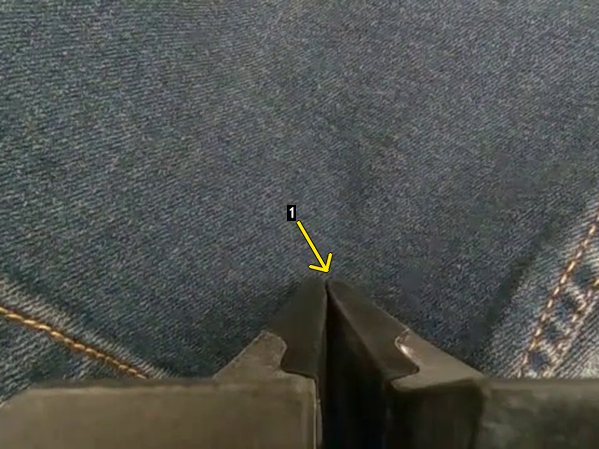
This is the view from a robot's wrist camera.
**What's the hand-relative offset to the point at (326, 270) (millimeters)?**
right 1 / up 9 / back 0

